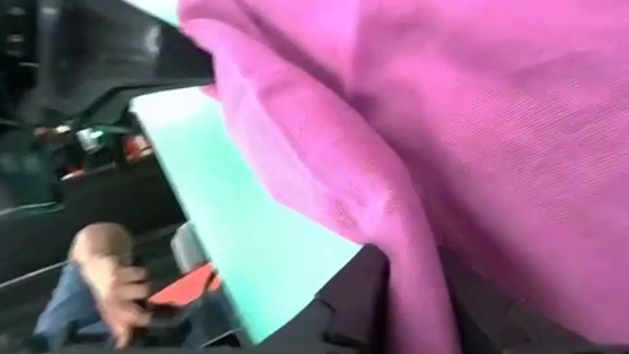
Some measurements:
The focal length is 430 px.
Work out which of the spot at pixel (515, 317) and the spot at pixel (587, 5) is closer to the camera. Reply in plain English.
I'd say the spot at pixel (515, 317).
Estimate the distance that separates the spot at pixel (23, 16) and the spot at pixel (563, 313). Reply in plain English.
Around 247mm, point to point.
For the spot at pixel (563, 313) and the spot at pixel (23, 16), which is farther from the camera? Reply in plain English.
Farther: the spot at pixel (23, 16)
in the picture how much farther away the spot at pixel (494, 40) is than the spot at pixel (325, 296)
Reply in plain English.
35mm more distance.
Depth to the spot at pixel (567, 25), please. Reply in plain English.
It's 95mm away.
